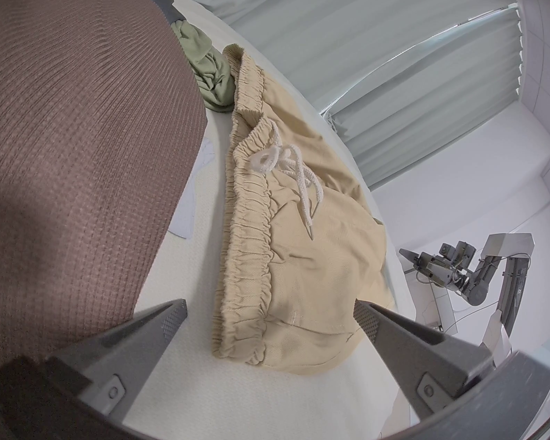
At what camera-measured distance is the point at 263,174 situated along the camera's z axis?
0.450ft

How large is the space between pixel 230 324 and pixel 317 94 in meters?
1.417

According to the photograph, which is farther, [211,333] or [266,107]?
[266,107]

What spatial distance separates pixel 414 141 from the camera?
149.4cm

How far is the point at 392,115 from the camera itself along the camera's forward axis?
48.81 inches

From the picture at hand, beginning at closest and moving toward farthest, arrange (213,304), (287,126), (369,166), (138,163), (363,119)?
1. (138,163)
2. (213,304)
3. (287,126)
4. (363,119)
5. (369,166)

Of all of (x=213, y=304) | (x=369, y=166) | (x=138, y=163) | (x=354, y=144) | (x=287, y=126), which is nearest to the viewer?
(x=138, y=163)

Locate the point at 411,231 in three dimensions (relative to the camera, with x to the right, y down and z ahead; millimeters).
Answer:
(1608, 147, 1813)

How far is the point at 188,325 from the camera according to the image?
7.2 cm

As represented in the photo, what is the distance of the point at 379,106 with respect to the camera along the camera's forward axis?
45.42 inches

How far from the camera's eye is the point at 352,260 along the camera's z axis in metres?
0.226

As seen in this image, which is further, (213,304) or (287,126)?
(287,126)

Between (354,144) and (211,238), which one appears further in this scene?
(354,144)

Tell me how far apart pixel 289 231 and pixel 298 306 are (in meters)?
0.056

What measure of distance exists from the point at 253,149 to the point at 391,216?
232.6cm

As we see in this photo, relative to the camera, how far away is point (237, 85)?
153 millimetres

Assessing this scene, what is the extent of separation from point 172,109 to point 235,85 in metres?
0.123

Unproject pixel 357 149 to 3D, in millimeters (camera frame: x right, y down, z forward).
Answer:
(805, -684, 1594)

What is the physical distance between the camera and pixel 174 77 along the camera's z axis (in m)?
0.086

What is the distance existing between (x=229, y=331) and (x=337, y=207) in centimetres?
21.1

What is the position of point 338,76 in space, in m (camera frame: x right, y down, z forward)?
(0.439, -0.961, 0.971)

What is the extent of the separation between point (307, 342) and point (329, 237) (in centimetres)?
13.7

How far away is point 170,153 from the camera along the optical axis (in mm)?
76
